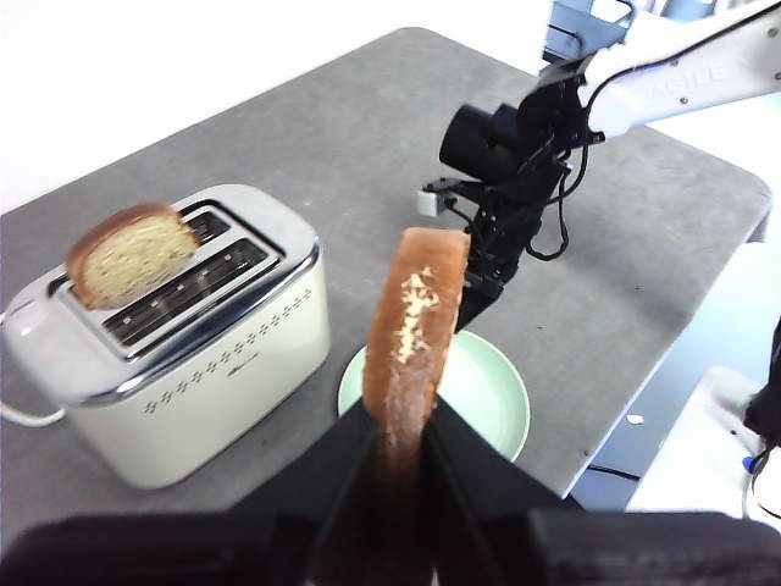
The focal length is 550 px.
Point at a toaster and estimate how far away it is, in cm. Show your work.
Location: (164, 377)
Endpoints: (66, 411), (310, 228)
Size in pixels = √((310 − 66)² + (411 − 228)²) = 305 px
Physical size ≈ 24.1 cm
Depth = focal length × physical size ÷ size in pixels = 550 × 24.1 ÷ 305 = 43.5 cm
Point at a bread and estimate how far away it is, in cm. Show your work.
Location: (137, 249)
Endpoints: (105, 220), (150, 288)
Size in pixels = √((150 − 105)² + (288 − 220)²) = 82 px
Physical size ≈ 6.6 cm
Depth = focal length × physical size ÷ size in pixels = 550 × 6.6 ÷ 82 = 44.3 cm
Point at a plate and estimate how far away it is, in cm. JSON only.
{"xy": [481, 385], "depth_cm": 59.8}
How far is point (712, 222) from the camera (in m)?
0.818
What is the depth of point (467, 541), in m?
0.082
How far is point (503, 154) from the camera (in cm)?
50.9
